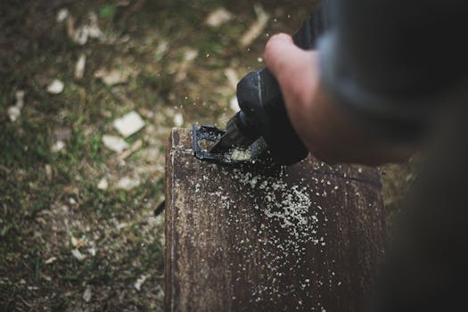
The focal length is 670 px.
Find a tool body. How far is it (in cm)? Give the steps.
Position in the image: (259, 115)
Edge pixels: (227, 163), (322, 4)
Apparent span = √((322 − 227)² + (163 − 4)²) = 185 px
Actual span ≈ 19.2 cm
Depth = focal length × actual span / apparent span = 670 × 19.2 / 185 = 69.5 cm
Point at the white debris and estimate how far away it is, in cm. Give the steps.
Position in the image: (255, 27)
Edge pixels: (243, 47), (264, 10)
Apparent span = √((264 − 243)² + (47 − 10)²) = 43 px
Actual span ≈ 8.7 cm
Depth = focal length × actual span / apparent span = 670 × 8.7 / 43 = 135.6 cm
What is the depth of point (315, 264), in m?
0.780
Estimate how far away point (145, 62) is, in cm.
126.5
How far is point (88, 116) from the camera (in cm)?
118.1
